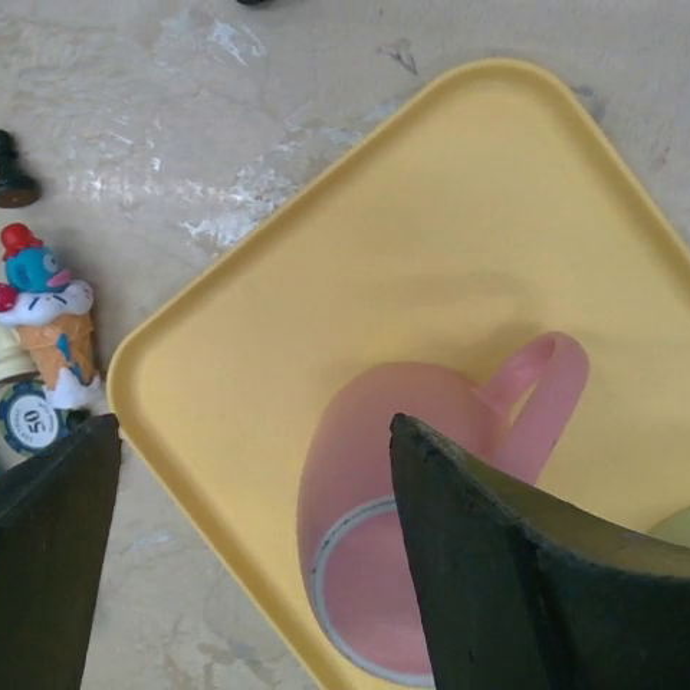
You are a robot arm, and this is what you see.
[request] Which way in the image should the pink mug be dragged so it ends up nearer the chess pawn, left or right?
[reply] left
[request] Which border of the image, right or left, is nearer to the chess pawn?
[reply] left
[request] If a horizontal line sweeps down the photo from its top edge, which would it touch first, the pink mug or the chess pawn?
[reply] the chess pawn
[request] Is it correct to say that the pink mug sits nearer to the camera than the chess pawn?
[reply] yes
